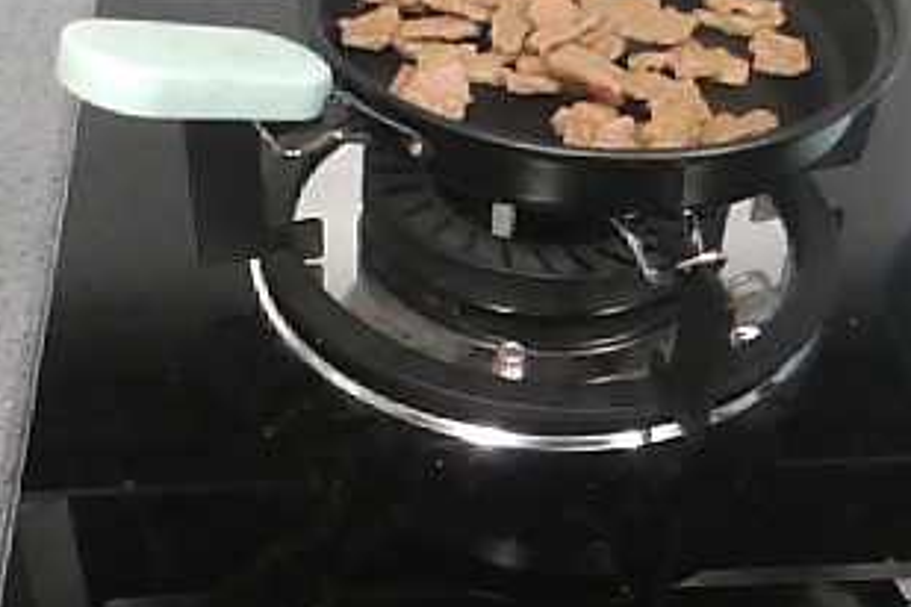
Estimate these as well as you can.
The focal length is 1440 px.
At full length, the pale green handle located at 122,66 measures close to 6 centimeters.
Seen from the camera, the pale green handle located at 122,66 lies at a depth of 30 centimeters.
